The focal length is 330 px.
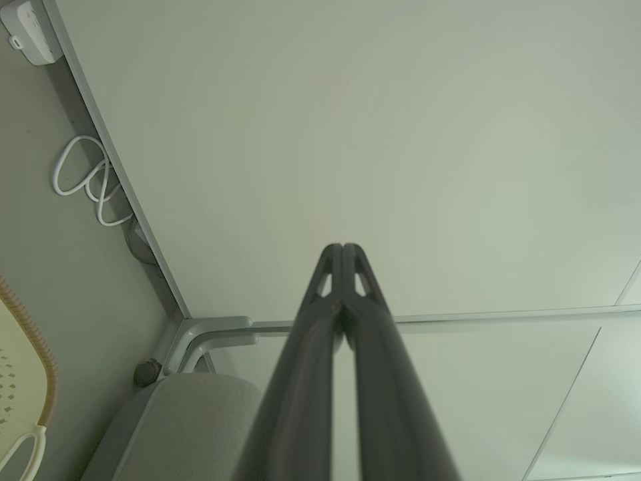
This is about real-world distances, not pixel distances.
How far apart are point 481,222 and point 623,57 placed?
1.249 feet

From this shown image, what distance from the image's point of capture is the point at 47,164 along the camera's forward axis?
596 millimetres

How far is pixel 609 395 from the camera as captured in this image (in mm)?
1029

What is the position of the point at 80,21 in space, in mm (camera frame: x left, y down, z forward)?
(386, -351, 525)

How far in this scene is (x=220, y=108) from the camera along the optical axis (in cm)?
59.3

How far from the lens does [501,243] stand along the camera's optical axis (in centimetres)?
72.4

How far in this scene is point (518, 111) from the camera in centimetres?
55.5

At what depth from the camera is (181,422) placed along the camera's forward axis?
62.4cm

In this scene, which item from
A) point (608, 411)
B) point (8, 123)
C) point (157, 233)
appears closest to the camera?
point (8, 123)

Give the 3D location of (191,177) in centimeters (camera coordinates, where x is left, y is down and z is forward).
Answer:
(25.9, -12.7, 67.7)

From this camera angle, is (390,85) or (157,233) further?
(157,233)

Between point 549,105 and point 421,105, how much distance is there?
0.235 meters

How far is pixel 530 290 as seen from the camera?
80.2 centimetres

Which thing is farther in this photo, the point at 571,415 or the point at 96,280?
the point at 571,415

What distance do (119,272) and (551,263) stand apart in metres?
1.016

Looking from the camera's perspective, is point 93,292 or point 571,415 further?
point 571,415

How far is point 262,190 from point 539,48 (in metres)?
0.562

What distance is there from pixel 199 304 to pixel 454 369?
78.5 cm

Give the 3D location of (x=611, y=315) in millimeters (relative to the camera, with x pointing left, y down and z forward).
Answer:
(-800, 210, 818)

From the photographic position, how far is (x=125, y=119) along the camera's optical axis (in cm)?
61.5

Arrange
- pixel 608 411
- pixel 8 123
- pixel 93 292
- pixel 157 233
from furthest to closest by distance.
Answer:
pixel 608 411, pixel 157 233, pixel 93 292, pixel 8 123

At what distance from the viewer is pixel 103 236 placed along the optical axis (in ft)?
2.387

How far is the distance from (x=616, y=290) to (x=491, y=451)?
931 mm
